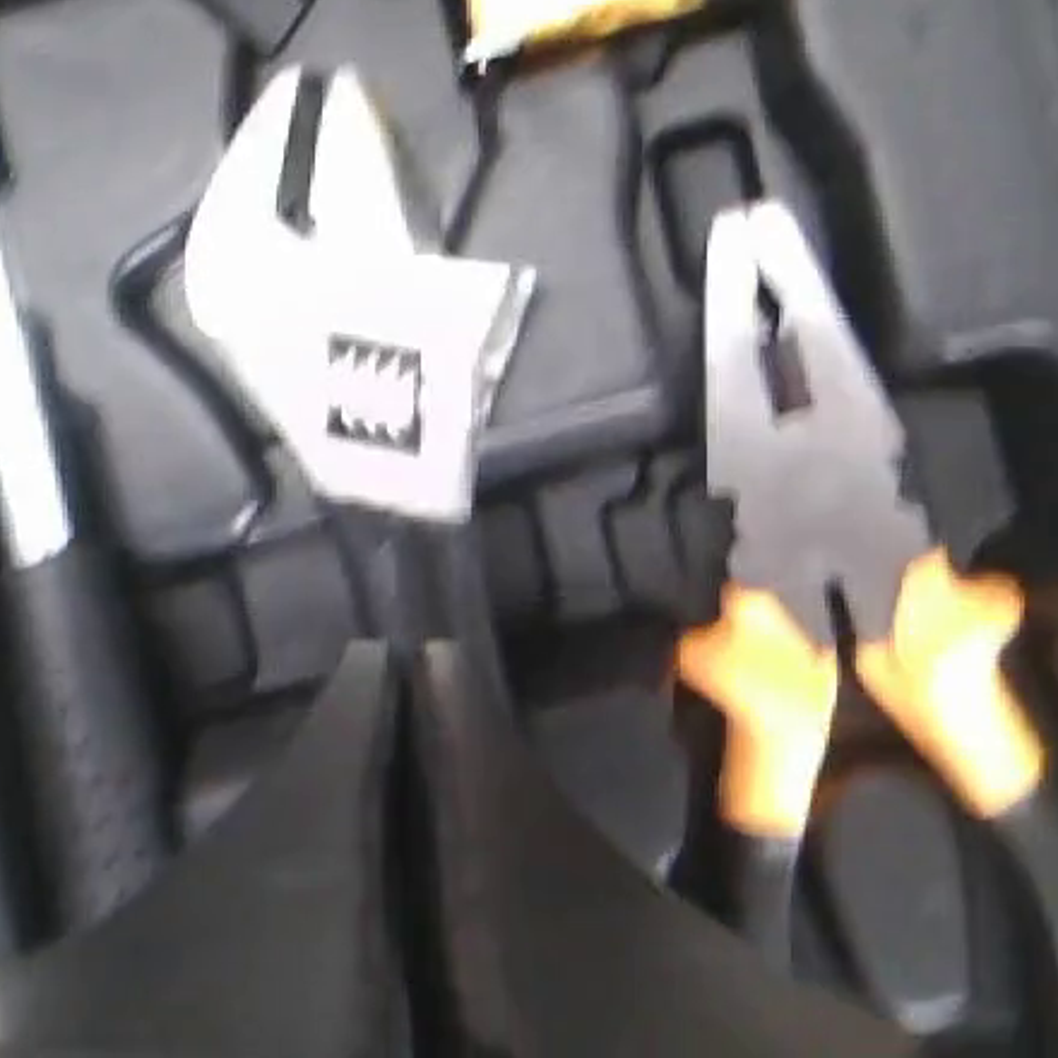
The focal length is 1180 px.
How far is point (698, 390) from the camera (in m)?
0.161
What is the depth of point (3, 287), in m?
0.167
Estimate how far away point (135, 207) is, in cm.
16.7
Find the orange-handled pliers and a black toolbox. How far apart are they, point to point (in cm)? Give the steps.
Orange-handled pliers: at (842, 583), depth ≈ 15.6 cm
Black toolbox: at (929, 82), depth ≈ 15.3 cm
Difference across the image ≈ 6.5 cm
Depth difference = 15.6 - 15.3 = 0.3 cm
Total distance = √(difference across the image² + depth difference²) = √(6.5² + 0.3²) = 6.5 cm
